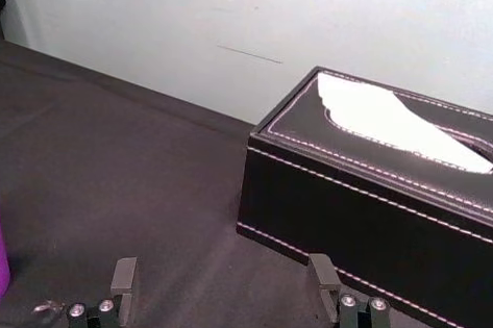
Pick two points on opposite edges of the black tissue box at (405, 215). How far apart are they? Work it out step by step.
True size ~ 14.9 cm
Edge pixels: (368, 293), (459, 106)
Apparent size = sqrt((459 - 368)**2 + (293 - 106)**2) = 208 px
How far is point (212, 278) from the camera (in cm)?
29.2
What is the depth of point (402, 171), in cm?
24.0
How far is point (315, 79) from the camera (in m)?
0.326
